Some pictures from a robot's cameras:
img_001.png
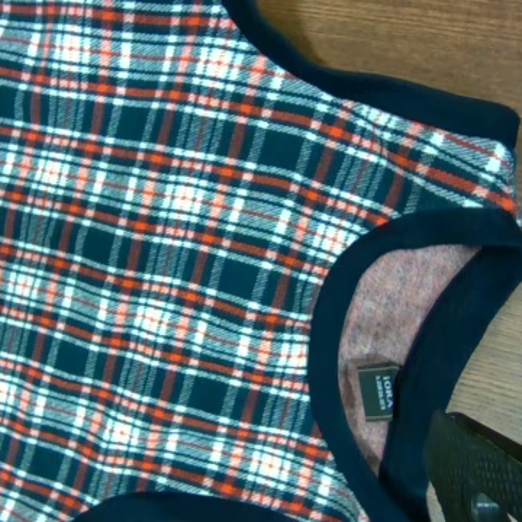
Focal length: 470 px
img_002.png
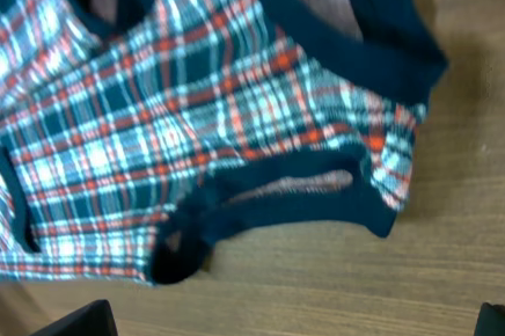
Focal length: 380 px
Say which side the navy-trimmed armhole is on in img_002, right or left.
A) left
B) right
A

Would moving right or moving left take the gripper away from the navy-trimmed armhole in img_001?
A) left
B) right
A

